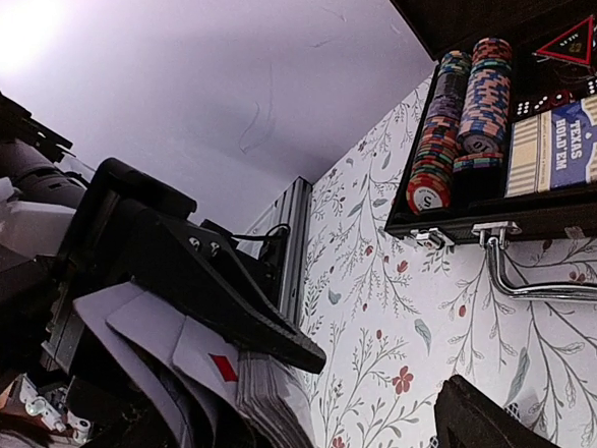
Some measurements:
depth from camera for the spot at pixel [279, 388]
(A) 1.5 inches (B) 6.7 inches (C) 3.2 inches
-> (C)
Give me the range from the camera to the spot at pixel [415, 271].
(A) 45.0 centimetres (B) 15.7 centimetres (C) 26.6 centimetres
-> (C)
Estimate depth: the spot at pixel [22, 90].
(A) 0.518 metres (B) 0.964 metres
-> (A)
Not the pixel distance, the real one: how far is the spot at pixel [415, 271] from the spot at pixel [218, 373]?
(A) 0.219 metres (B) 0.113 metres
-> (A)
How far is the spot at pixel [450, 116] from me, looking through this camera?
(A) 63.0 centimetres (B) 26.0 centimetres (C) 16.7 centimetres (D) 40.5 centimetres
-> (B)
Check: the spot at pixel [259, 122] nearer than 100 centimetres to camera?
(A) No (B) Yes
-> (B)
